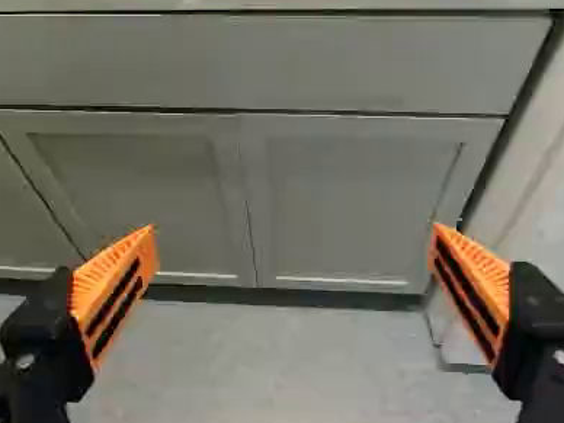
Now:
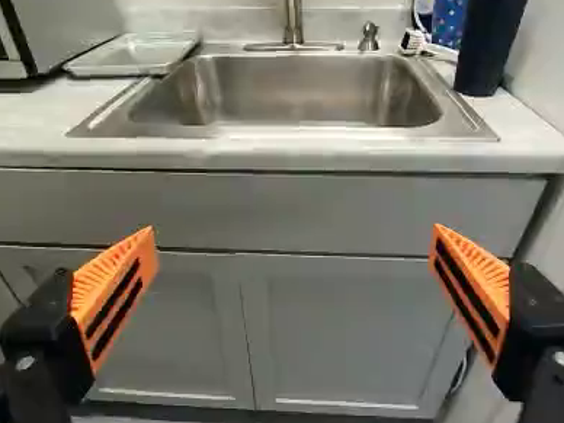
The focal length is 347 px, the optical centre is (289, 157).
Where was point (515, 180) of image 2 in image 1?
[519, 20]
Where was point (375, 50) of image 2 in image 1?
out of view
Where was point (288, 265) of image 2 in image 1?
[287, 123]
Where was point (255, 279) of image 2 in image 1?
[254, 141]
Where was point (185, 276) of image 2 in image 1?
[186, 139]
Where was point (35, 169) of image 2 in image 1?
[28, 16]
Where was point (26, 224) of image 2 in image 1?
[25, 82]
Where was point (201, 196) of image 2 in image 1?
[198, 45]
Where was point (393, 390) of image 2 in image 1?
[385, 264]
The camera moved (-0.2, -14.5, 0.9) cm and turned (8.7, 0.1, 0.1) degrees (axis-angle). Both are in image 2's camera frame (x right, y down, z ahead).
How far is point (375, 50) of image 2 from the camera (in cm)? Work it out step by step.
Match in image 1: out of view, so can't triangulate
Estimated depth ≈ 88.6 cm
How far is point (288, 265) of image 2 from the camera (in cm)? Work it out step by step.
Match in image 1: (287, 123)
Lens distortion: small
Corrected for the turn = (287, 123) rotated by (-8.7, -0.1, -0.1) degrees = (286, 176)
Disparity in y = 176 - 265 = -89 px
Pixels from centre = 176 - 157 = 19 px
Depth = (focal length · move down - pixels from centre · move ahead) / disparity = (347 · (-14.5) - 19 · 0.9) / (-89) = (-5031.5 - 17.1) / (-89) = -5048.6 / (-89) = 56.7 cm
